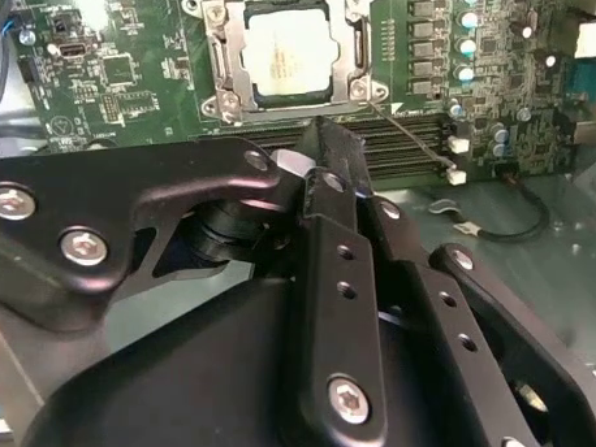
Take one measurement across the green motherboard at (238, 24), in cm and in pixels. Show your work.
Actual size ≈ 28.7 cm
Opposite edges: (13, 24), (558, 24)
Size in the image = 558 - 13 = 545 px
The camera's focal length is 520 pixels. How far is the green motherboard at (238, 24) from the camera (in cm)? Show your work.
Distance = focal length * actual size / size in the image = 520 * 28.7 / 545 = 27.4 cm
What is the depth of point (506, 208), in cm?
29.2
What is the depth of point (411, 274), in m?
0.098
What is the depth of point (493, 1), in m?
0.267
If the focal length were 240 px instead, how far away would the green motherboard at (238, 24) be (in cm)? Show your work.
Distance = focal length * actual size / size in the image = 240 * 28.7 / 545 = 12.6 cm
